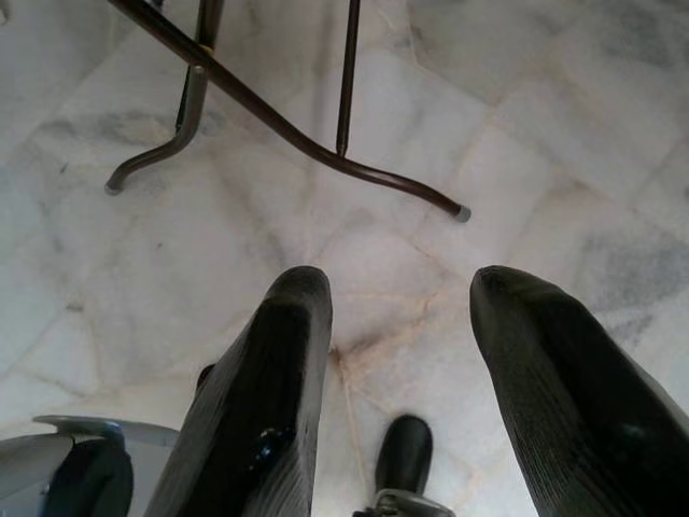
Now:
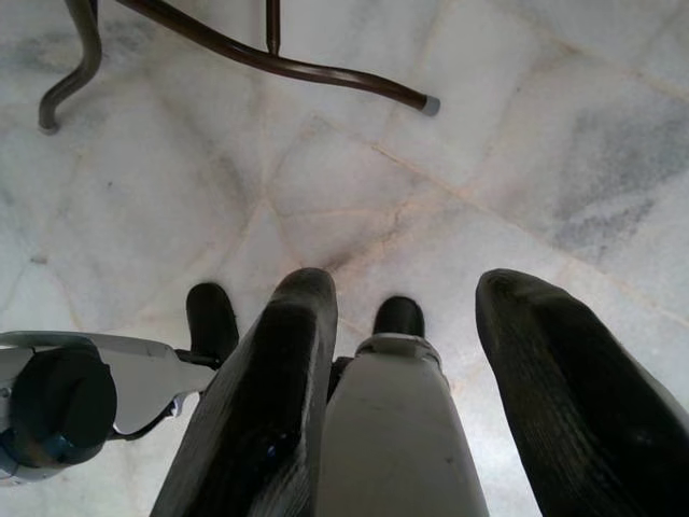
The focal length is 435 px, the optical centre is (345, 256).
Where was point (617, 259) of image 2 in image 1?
hidden
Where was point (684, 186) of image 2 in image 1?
[677, 307]
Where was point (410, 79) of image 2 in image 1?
[445, 189]
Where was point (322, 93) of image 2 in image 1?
[368, 191]
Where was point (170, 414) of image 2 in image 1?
hidden
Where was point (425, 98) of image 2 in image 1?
[460, 207]
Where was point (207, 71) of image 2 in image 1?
[267, 160]
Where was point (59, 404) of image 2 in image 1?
moved
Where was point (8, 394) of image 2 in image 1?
moved
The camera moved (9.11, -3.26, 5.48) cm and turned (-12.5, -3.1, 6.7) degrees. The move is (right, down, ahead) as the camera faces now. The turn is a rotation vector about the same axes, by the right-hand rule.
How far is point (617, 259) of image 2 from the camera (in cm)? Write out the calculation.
Match in image 1: hidden, so can't triangulate
Estimated depth: about 58.8 cm
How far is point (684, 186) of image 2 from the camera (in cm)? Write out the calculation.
Match in image 1: (677, 307)
Lens distortion: small
With the camera's turn undone = (677, 307) rotated by (12.5, 3.1, -6.7) degrees = (717, 169)
Parallax in x = 717 - 684 = 33 px
Pixels from centre = 717 - 345 = 372 px
Depth = (focal length * move right - pixels from centre * move ahead) / parallax = (435 * 9.11 - 372 * 5.48) / 33 = (3962.85 - 2038.56) / 33 = 1924.29 / 33 = 58.3 cm
